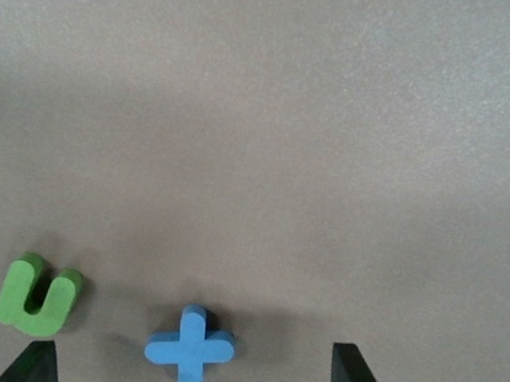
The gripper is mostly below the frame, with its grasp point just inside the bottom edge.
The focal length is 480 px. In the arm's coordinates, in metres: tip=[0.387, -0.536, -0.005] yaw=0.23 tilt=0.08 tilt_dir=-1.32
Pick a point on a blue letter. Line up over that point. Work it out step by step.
Blue letter: at (189, 348)
Going straight down, the gripper lands at: (193, 370)
Gap right in the picture ~ -0.002 m
Gap up in the picture ~ 0.011 m
Picture right, in the arm's axes = (cos(yaw), sin(yaw)) = (cos(0.23), sin(0.23)) = (0.974, 0.228)
Picture up, in the arm's axes = (-sin(yaw), cos(yaw)) = (-0.228, 0.974)
Move = gap right * picture right + gap up * picture up = -0.002 * (0.974, 0.228) + 0.011 * (-0.228, 0.974) = (-0.004, 0.010) m
Target = tip + move = (0.387, -0.536) + (-0.004, 0.010) = (0.383, -0.526) m
Distance to move = sqrt((-0.004)**2 + 0.010**2) = 0.011 m
Lined up before moving (within 0.02 m)? 0.011 < 0.02, so yes
